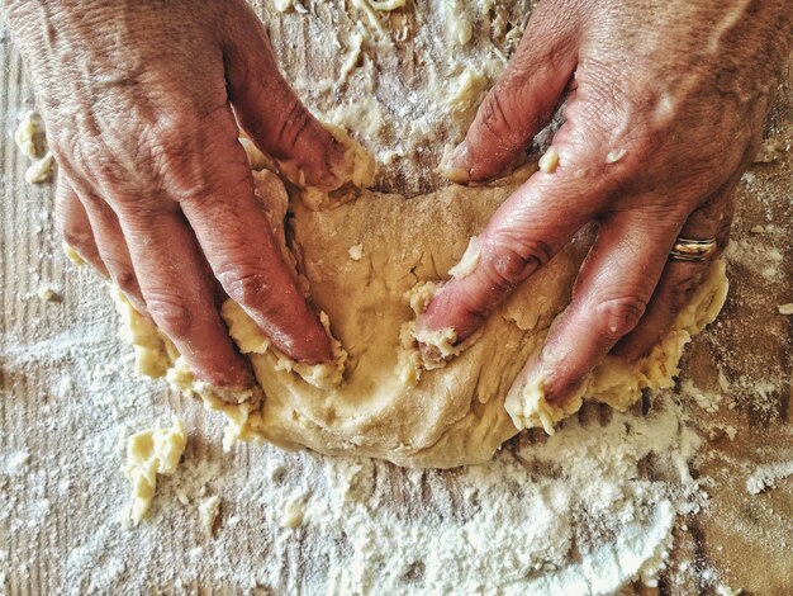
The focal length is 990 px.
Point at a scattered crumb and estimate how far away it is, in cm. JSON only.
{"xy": [31, 136], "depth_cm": 43.1}
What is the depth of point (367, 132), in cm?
40.7
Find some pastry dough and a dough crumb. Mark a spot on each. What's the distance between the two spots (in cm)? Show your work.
Pastry dough: at (385, 341), depth ≈ 37.4 cm
Dough crumb: at (151, 464), depth ≈ 40.1 cm
Offset in the image plane ≈ 10.8 cm
Depth offset = 40.1 - 37.4 = 2.7 cm
Total distance = sqrt(offset in the image plane^2 + depth offset^2) = sqrt(10.8^2 + 2.7^2) = 11.1 cm
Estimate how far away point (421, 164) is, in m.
0.402
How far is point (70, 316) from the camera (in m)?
0.420
